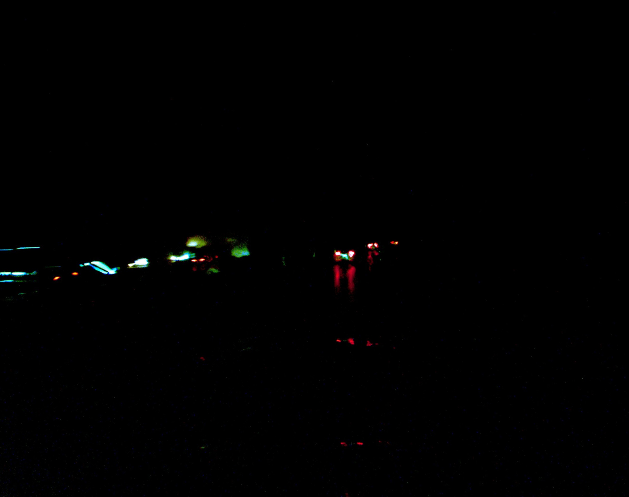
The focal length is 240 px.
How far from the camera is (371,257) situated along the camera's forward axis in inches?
1734

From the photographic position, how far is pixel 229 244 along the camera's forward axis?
1047cm

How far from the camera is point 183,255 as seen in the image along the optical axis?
391 inches

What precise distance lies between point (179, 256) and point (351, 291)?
7347 mm

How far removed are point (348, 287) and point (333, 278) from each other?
2.65 m

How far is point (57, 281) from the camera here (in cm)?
1410

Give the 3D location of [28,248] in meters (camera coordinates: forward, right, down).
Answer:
(26.02, -32.11, 0.14)

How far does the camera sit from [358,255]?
1948cm

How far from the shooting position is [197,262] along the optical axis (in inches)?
1490

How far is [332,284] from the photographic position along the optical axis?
9710mm

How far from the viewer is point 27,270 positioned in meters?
25.5

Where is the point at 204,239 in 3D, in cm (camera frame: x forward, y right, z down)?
(1021, -497, -32)

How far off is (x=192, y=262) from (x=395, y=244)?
45.7 m

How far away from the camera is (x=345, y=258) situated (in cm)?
1946

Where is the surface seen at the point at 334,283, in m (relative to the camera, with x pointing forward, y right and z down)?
(9.73, 0.66, 1.48)
